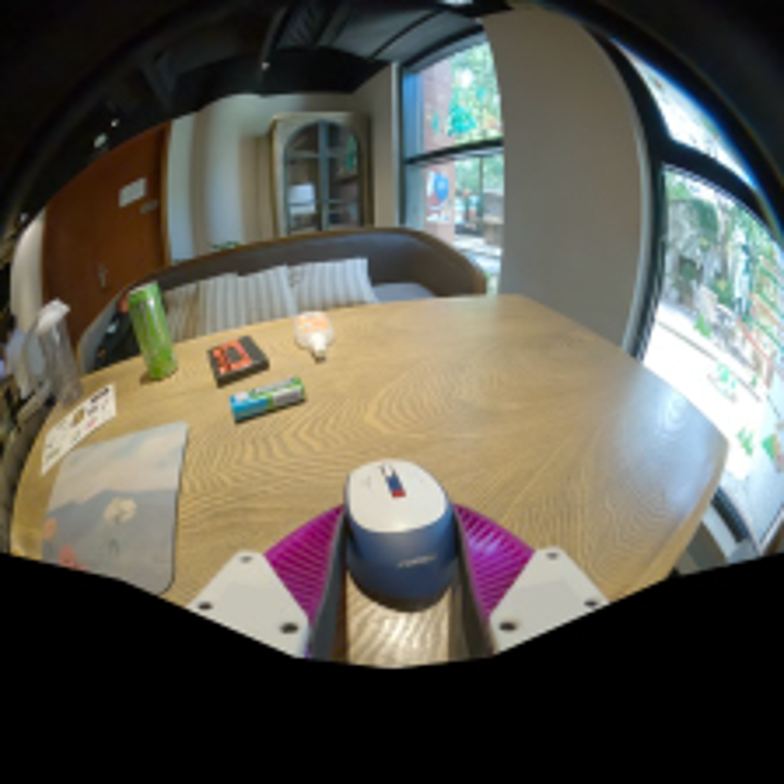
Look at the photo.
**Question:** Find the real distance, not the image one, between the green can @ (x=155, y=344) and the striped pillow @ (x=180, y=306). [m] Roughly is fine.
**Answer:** The distance is about 1.02 m.

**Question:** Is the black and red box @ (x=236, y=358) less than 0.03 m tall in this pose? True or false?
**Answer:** True.

